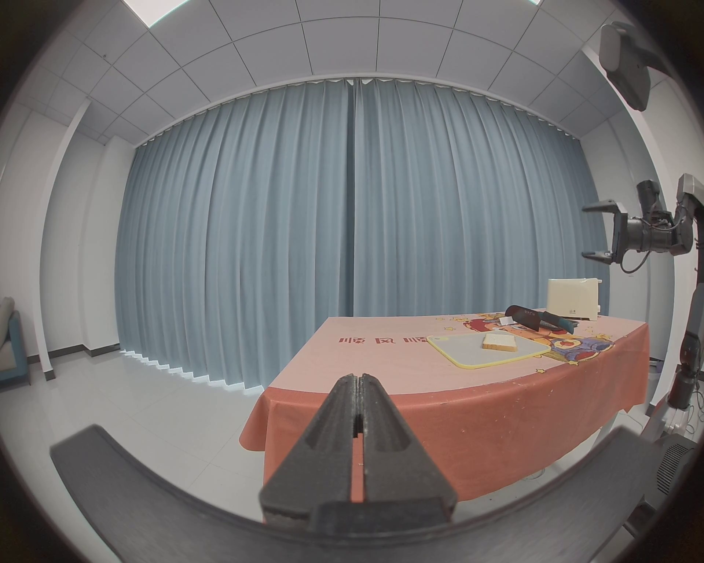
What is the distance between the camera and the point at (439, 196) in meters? 1.28 m
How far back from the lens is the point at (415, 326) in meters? 0.61 m
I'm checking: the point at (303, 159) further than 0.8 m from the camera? yes
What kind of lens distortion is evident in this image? The image shows strong fisheye distortion, with straight lines bending and the corners darkened.
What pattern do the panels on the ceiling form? A grid of tiles
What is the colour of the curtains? Greyish blue
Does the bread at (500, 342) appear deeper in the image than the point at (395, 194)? no
